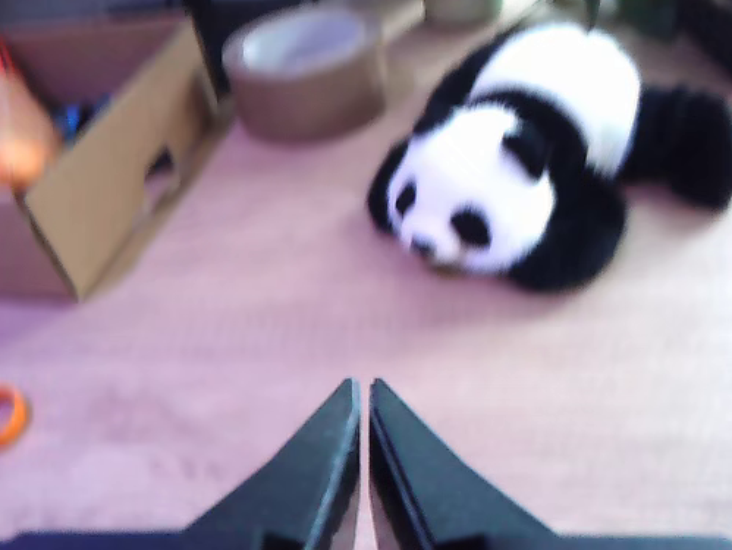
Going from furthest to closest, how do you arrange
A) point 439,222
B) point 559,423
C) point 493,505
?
point 439,222, point 559,423, point 493,505

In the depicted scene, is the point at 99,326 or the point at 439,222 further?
the point at 99,326

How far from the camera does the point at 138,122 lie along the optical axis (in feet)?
1.257

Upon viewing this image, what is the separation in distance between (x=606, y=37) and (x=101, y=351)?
1.281 ft

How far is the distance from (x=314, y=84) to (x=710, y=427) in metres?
0.276

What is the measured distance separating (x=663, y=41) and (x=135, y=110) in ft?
1.138

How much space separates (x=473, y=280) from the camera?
1.015 feet

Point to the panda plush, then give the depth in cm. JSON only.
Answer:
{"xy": [525, 169], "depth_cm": 27.9}

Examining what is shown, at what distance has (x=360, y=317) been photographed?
0.303 metres

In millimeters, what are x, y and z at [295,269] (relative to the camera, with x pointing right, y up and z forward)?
(-36, 3, 336)

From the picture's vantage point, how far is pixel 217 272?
0.344 m

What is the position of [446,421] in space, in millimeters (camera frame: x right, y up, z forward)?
(30, -56, 255)

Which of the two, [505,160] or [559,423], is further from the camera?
[505,160]

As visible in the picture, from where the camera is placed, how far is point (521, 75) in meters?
0.322

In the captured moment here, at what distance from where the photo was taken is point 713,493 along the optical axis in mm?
219

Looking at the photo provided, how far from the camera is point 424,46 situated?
512 millimetres

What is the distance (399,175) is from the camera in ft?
1.031

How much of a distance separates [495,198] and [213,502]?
0.163 m
